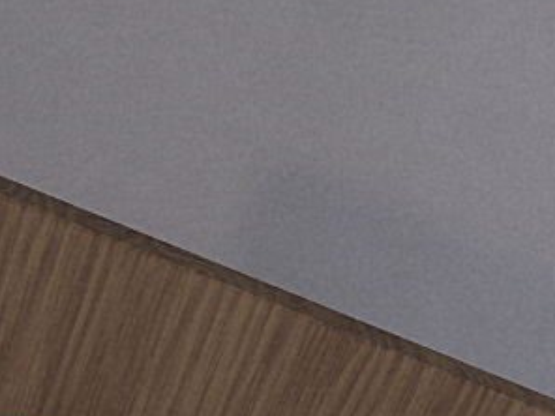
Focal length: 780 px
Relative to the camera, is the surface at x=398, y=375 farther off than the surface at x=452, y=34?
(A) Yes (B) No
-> B
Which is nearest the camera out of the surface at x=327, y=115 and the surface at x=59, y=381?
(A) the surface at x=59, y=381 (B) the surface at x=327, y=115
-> A
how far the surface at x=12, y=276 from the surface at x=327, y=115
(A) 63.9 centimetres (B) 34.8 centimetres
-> A
